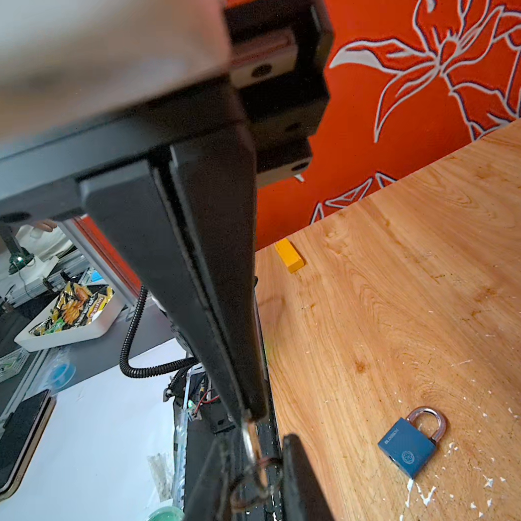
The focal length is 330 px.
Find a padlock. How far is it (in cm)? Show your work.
Position in the image: (405, 444)
Edges: (394, 462), (438, 412)
Apparent size = √((438 − 394)² + (462 − 412)²) = 67 px
Actual size ≈ 6.6 cm
Distance from the camera = focal length × actual size ÷ apparent size = 330 × 6.6 ÷ 67 = 32.5 cm
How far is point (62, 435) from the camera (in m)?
0.557
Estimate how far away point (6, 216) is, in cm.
9.0
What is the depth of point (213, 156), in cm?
8.1
